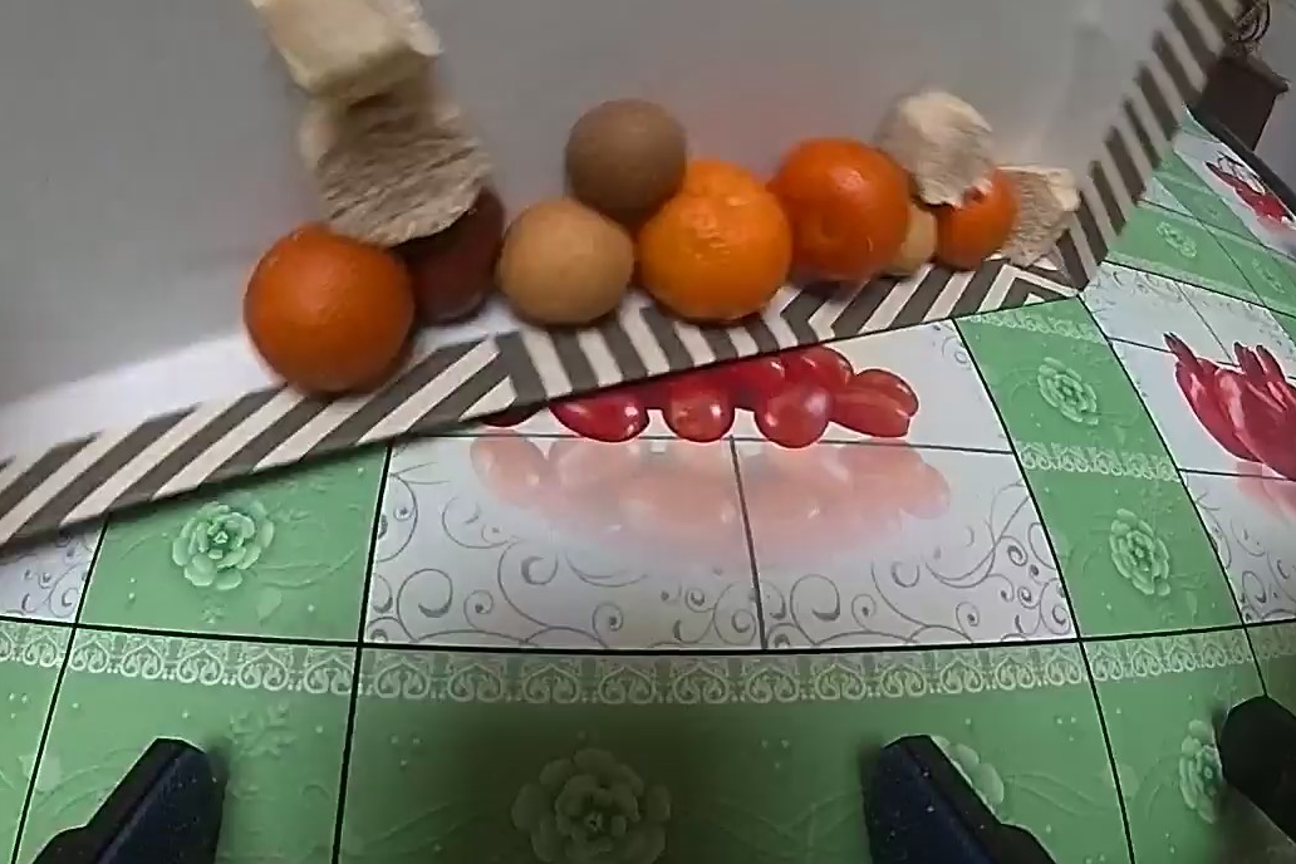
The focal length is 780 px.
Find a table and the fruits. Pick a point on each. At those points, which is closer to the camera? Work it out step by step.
Table: at (580, 705), depth ≈ 12.0 cm
Fruits: at (580, 253), depth ≈ 14.3 cm
Comparison: 12.0 < 14.3
Closer to the camera: table
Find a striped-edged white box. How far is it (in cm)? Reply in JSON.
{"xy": [354, 435], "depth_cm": 14.6}
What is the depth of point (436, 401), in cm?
15.0
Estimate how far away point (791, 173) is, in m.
0.15
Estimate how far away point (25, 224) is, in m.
0.11
